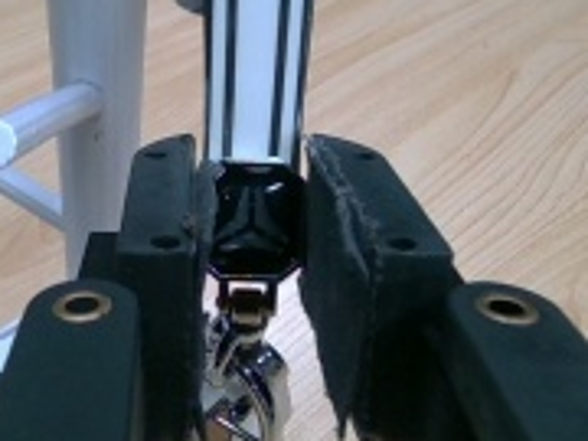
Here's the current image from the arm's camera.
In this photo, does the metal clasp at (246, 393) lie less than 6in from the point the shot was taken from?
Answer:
yes
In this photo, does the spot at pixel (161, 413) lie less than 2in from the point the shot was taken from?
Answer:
no
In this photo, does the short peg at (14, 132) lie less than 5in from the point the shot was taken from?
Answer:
yes
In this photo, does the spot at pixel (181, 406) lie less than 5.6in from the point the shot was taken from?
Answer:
yes
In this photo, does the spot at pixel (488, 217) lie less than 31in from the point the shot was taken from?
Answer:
yes
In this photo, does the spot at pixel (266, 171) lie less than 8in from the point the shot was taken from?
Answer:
yes
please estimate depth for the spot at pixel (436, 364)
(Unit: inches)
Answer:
~3.2in
